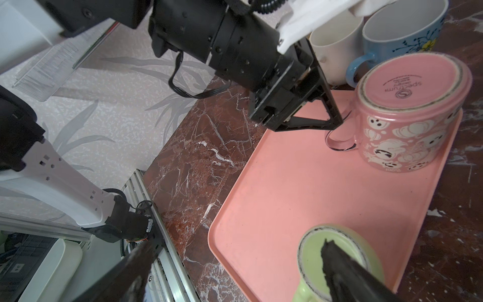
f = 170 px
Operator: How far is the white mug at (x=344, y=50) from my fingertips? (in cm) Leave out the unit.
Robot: 34.0
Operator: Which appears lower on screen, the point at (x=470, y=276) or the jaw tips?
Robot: the point at (x=470, y=276)
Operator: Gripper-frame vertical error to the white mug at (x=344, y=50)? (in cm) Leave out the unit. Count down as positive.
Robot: -10.2
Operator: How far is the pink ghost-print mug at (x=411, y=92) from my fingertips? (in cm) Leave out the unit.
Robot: 21.9
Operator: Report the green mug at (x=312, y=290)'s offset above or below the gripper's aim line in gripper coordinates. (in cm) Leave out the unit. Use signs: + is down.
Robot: 8.1
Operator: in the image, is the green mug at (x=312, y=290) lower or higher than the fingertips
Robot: lower
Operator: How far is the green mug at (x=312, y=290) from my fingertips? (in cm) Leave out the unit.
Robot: 10.9
